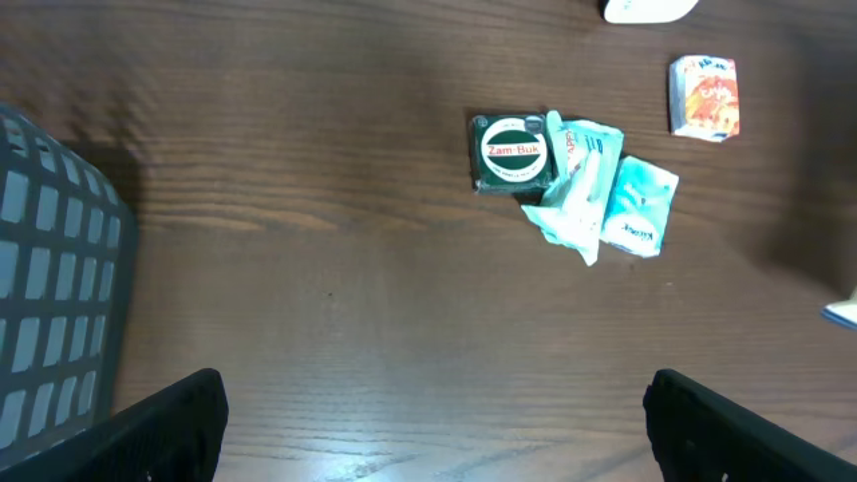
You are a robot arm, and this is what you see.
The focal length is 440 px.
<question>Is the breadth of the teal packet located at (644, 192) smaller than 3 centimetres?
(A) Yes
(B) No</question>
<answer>B</answer>
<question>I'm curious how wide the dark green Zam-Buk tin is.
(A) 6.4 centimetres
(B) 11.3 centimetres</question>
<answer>A</answer>
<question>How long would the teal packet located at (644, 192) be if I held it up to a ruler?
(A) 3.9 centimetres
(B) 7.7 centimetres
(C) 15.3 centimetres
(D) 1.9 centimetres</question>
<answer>B</answer>
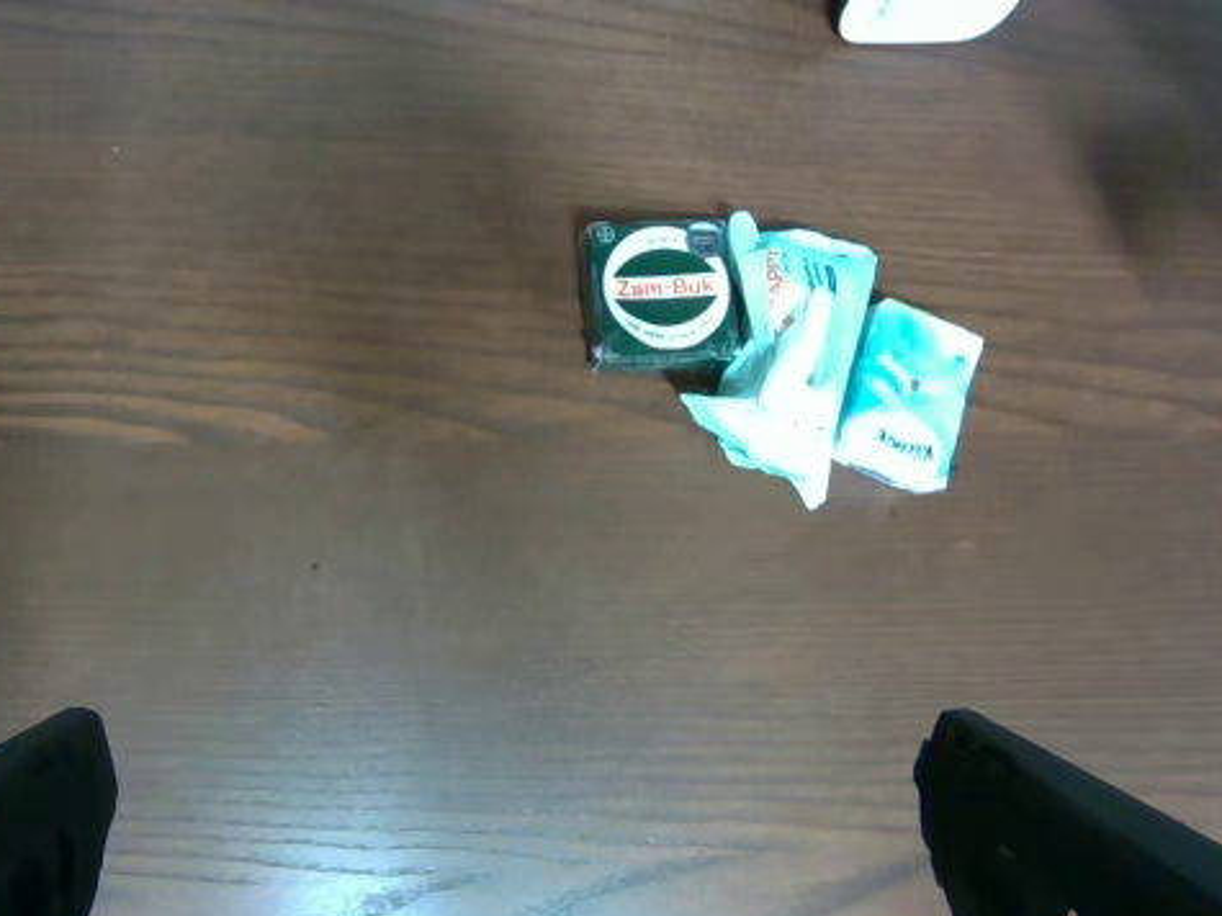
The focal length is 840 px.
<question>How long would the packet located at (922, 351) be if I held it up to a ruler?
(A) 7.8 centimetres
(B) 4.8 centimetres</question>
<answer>A</answer>
